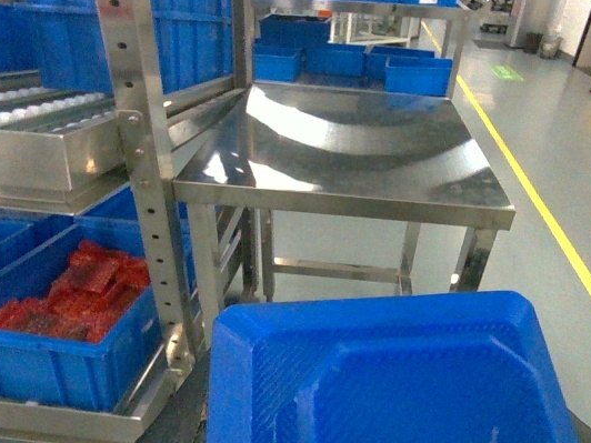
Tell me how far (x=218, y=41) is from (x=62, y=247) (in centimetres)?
66.4

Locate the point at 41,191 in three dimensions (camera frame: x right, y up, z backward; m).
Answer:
(-0.314, 0.037, -0.572)

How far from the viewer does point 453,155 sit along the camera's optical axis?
0.866 metres

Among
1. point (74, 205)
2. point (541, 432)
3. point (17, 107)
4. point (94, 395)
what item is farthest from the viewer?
point (17, 107)

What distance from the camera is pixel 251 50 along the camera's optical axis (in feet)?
4.025

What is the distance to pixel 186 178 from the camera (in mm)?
742

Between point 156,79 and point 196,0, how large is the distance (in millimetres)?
506

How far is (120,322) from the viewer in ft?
2.767

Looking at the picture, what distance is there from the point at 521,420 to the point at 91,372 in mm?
876

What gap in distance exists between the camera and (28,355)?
0.809 meters

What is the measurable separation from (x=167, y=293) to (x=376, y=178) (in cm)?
42.5

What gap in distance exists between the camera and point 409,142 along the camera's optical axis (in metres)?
0.924

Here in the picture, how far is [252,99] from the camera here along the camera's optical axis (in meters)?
1.144

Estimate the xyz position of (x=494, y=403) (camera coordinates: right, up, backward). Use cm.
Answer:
(2.7, -2.5, -5.8)

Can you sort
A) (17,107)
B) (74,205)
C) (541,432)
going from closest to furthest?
(541,432)
(74,205)
(17,107)

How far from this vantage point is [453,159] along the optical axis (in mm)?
849

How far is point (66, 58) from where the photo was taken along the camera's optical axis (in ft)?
3.316

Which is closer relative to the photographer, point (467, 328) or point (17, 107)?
point (467, 328)

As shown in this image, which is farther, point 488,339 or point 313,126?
point 313,126

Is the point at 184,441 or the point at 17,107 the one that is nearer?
the point at 184,441

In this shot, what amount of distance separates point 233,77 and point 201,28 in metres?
0.182

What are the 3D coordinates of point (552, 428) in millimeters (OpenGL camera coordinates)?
(35, -28, -57)
